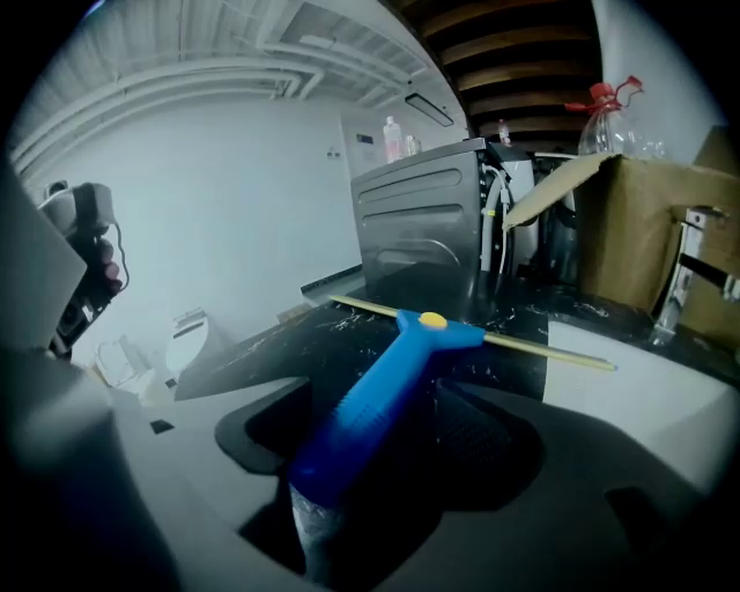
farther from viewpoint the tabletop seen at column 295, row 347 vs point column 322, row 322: Point column 322, row 322.
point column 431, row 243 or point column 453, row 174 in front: Point column 453, row 174.
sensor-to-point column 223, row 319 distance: 54.6 inches.
